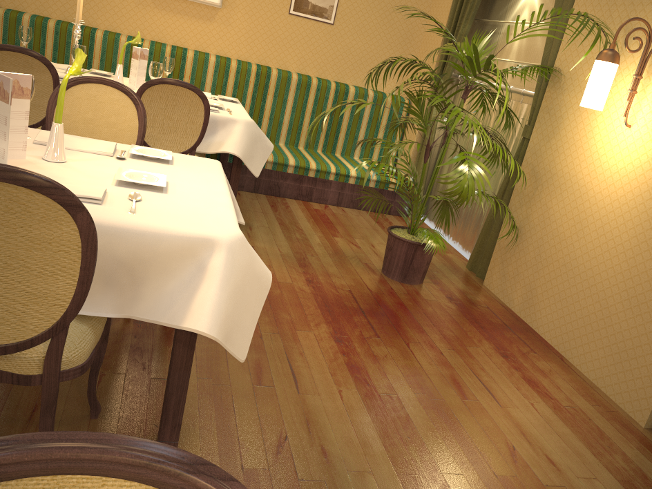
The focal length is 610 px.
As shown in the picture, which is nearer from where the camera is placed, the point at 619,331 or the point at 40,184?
the point at 40,184

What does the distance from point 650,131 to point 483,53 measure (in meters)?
1.04

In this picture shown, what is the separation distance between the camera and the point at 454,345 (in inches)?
127

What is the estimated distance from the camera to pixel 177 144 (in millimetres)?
3711

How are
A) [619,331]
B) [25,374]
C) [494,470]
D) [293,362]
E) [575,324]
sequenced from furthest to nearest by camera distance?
[575,324] > [619,331] > [293,362] > [494,470] > [25,374]

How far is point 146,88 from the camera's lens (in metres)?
3.51

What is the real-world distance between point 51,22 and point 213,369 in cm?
396

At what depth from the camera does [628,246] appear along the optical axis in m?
3.07

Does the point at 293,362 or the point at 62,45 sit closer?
the point at 293,362

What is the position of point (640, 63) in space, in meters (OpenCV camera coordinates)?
(1.57, -0.91, 3.05)

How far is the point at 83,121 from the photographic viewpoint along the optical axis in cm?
284

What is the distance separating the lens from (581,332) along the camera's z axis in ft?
10.9

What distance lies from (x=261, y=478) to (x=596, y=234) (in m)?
2.30

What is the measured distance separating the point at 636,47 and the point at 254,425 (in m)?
2.72

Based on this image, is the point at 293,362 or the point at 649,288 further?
the point at 649,288

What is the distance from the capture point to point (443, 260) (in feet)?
15.3

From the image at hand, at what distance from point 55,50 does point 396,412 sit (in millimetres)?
4363

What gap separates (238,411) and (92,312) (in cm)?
79

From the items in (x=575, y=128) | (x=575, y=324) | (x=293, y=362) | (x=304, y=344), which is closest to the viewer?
(x=293, y=362)

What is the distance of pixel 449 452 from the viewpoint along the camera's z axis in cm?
230

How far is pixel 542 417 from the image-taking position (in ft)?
8.90

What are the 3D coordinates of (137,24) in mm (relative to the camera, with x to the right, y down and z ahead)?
(-1654, -1933, 5400)

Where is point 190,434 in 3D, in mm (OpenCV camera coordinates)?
(-458, 641, 2074)
